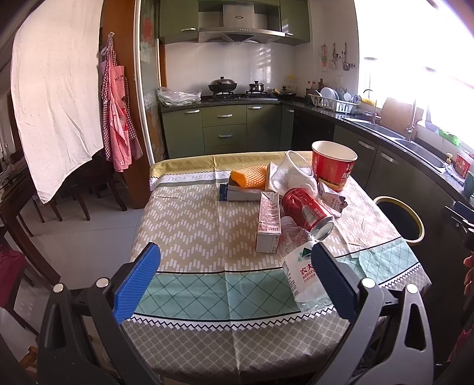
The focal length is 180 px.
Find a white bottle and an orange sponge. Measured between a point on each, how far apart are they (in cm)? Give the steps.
White bottle: pixel (296, 242), depth ≈ 26.7 cm
Orange sponge: pixel (251, 177), depth ≈ 40.4 cm
Gap across the image ≈ 12.9 cm
Depth gap = 40.4 − 26.7 = 13.7 cm
Straight-line distance = √(gap across the image² + depth gap²) = √(12.9² + 13.7²) = 18.8 cm
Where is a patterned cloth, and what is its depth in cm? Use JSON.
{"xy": [119, 133], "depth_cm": 101.8}
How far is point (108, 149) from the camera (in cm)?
102.9
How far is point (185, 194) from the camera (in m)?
0.454
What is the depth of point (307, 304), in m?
0.186
